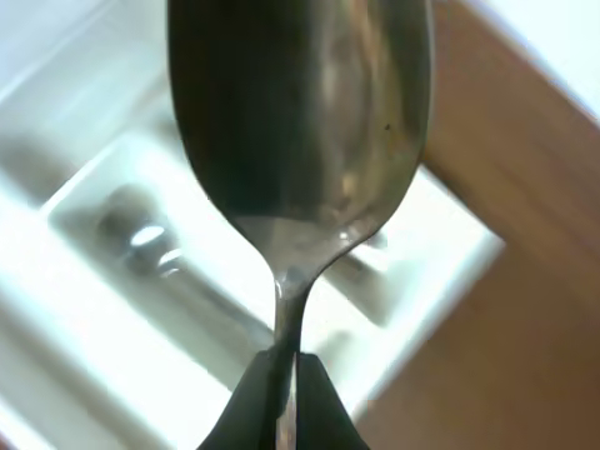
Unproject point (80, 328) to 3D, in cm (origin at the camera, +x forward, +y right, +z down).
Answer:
(32.1, -17.8, 8.4)

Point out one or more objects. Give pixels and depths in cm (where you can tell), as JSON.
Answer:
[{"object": "tray", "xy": [25, 300], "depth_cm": 31.8}, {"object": "large metal spoon", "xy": [300, 125]}]

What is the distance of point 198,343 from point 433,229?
0.212 metres

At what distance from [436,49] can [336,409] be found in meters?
0.418

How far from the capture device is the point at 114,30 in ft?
1.112

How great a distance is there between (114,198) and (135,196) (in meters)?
0.017

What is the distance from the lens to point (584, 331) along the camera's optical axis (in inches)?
14.93

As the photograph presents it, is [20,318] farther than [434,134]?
No

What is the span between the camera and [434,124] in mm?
393

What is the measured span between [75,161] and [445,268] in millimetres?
339

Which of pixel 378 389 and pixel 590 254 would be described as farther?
pixel 590 254

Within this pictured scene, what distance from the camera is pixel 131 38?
348 mm

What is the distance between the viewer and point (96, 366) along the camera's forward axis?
1.045 feet

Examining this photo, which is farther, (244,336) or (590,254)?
(590,254)

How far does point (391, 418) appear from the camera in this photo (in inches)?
13.55

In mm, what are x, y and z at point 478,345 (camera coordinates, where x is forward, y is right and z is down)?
(364, 157, 107)

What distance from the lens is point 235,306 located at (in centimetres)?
33.8

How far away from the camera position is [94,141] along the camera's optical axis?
34.4 centimetres
